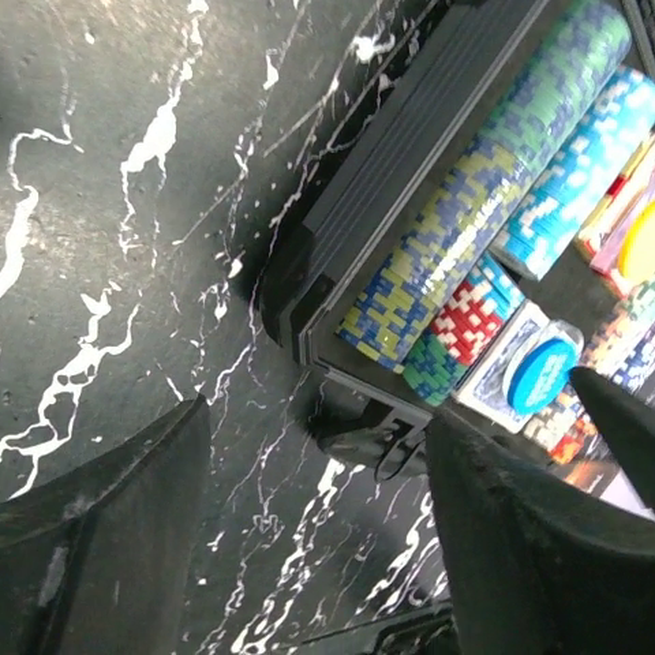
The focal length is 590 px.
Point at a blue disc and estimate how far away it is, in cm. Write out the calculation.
Location: (539, 378)
Edges: (516, 410), (568, 341)
Size in pixels = √((568 − 516)² + (410 − 341)²) = 86 px
Actual size ≈ 4.7 cm
Depth = focal length × actual size / size in pixels = 590 × 4.7 / 86 = 32.2 cm
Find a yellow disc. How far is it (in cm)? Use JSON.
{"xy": [652, 235], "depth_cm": 31.4}
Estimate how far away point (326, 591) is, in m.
0.48
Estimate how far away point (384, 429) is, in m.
0.32
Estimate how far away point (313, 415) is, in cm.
35.2
